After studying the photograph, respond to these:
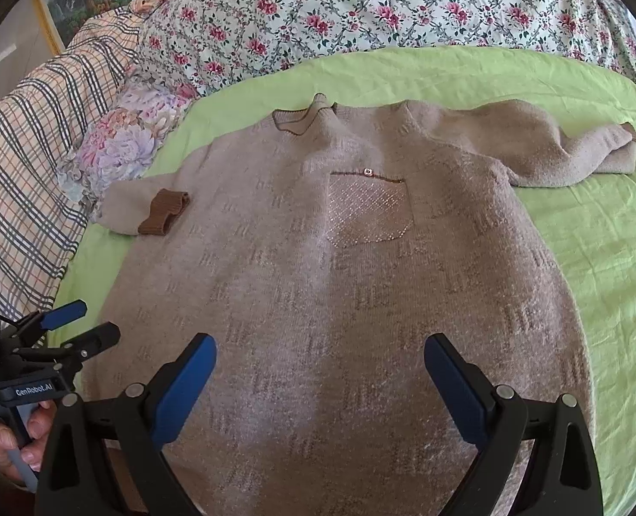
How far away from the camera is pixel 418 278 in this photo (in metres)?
0.175

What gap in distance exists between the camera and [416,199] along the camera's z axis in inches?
8.84

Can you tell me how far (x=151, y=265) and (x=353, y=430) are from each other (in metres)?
0.285

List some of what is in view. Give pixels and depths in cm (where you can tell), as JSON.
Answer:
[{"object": "plaid blanket", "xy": [29, 149]}, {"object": "pinkish-beige knitted sweater", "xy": [322, 300], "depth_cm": 19.7}, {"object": "sparkly chest pocket", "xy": [367, 210], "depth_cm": 23.5}]

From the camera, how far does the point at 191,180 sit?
374mm

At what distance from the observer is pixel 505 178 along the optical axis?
0.169 m

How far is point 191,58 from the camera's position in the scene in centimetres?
48.3

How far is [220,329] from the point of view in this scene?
202 millimetres

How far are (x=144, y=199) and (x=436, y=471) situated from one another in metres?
0.464

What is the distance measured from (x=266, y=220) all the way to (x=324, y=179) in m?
0.071

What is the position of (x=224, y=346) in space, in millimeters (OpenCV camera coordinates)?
(-74, 70, 192)

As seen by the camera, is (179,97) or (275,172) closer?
(275,172)

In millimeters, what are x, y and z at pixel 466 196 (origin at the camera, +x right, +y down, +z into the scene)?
(117, -48, 182)

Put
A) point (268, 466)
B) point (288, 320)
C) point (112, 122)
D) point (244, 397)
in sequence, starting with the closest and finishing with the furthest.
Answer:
point (268, 466) → point (244, 397) → point (288, 320) → point (112, 122)

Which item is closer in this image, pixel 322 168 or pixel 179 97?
pixel 322 168

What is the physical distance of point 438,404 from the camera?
0.374ft

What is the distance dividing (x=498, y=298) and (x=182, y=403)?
0.165m

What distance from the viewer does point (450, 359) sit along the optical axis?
0.084 metres
